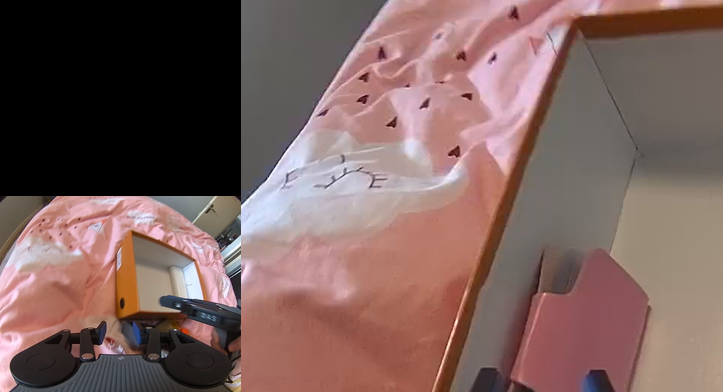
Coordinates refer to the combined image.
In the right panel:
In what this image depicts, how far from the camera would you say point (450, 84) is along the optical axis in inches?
19.40

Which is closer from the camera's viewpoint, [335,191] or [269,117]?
[335,191]

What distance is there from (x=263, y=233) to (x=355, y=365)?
123mm

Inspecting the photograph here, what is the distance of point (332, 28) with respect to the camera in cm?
139.8

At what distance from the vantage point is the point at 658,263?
289 mm

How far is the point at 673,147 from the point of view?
0.321m

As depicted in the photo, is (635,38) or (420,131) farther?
(420,131)

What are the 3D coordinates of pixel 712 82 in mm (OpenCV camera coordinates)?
(123, -63, 266)

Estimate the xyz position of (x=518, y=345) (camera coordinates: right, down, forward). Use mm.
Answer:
(15, 64, 224)

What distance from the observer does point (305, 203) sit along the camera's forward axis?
15.00 inches

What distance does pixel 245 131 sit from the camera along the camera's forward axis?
4.116ft

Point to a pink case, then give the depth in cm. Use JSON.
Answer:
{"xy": [590, 322], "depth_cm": 23.4}

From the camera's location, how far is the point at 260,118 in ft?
4.194

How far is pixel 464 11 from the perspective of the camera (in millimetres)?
570

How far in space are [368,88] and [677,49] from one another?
363 millimetres

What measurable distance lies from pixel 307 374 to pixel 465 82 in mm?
294

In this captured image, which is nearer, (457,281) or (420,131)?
(457,281)

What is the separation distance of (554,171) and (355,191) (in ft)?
0.589
